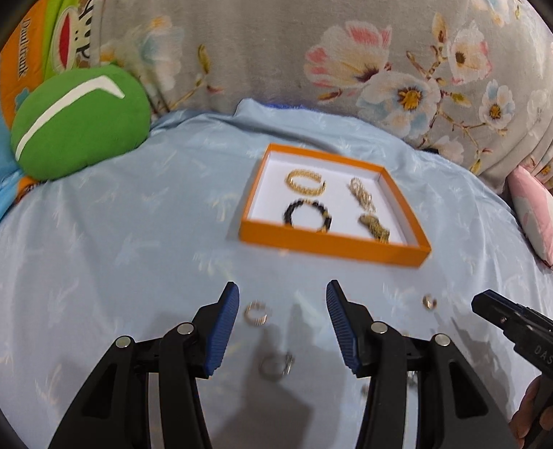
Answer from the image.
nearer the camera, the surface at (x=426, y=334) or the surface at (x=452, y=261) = The surface at (x=426, y=334).
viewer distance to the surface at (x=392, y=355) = 0.06 meters.
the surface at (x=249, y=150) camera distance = 0.39 meters.
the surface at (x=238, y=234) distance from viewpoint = 0.23 meters.
